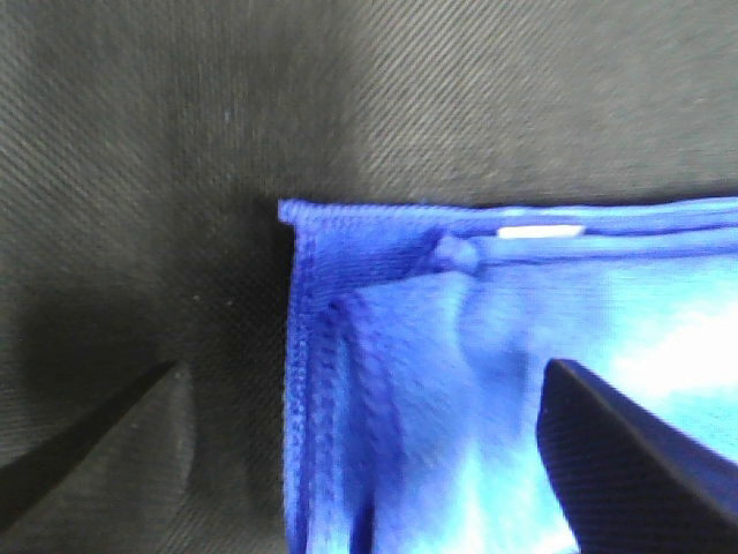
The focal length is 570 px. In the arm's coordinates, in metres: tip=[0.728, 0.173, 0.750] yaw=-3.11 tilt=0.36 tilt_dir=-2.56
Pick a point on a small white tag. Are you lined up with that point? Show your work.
Small white tag: at (541, 231)
Going straight down, the gripper lands at: (366, 401)
Gap right in the image: about 0.054 m
Gap up in the image: about 0.032 m
Image right, in the arm's axes = (cos(yaw), sin(yaw)) = (cos(-3.11), sin(-3.11)) = (-1.000, -0.032)
Image up, in the arm's axes = (-sin(yaw), cos(yaw)) = (0.032, -1.000)
Move = gap right * image right + gap up * image up = 0.054 * (-1.000, -0.032) + 0.032 * (0.032, -1.000) = (-0.053, -0.034) m
New position = tip + move = (0.728, 0.173) + (-0.053, -0.034) = (0.675, 0.139) m
Distance to move = sqrt((-0.053)^2 + (-0.034)^2) = 0.063 m
Lined up (within 0.02 m)? 0.063 >= 0.02, so no
